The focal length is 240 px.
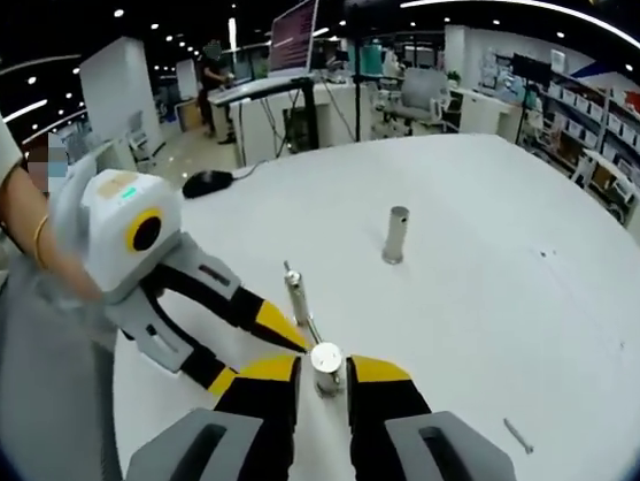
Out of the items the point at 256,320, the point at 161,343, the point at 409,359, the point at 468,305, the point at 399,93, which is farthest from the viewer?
the point at 399,93

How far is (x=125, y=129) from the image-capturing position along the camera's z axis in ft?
7.303

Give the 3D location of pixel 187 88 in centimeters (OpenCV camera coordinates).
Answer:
(-289.6, -341.7, 403.6)

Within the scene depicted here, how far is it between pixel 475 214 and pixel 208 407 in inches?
16.77

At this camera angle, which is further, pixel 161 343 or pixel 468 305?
pixel 468 305

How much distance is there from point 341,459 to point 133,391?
0.206 meters

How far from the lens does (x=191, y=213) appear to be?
387mm

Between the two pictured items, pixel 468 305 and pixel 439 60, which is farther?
pixel 439 60

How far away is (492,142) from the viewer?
2.128 ft

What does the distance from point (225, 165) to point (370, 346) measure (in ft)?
9.044

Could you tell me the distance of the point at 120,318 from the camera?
0.108m

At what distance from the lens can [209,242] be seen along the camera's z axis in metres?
0.322

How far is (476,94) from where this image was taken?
2427 mm

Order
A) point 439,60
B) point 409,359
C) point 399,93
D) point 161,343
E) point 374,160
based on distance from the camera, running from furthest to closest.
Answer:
point 439,60 → point 399,93 → point 374,160 → point 409,359 → point 161,343

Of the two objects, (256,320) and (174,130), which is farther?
(174,130)

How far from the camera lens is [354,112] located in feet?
6.084

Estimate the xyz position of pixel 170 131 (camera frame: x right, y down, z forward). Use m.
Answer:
(-3.324, -2.477, 4.324)

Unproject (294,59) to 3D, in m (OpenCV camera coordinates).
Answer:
(-0.067, -0.501, 0.534)

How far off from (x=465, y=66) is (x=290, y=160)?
19.690 ft

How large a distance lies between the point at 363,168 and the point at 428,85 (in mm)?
2539

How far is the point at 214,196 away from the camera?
42.5cm

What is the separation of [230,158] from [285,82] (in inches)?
97.32

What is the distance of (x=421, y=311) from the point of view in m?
0.217
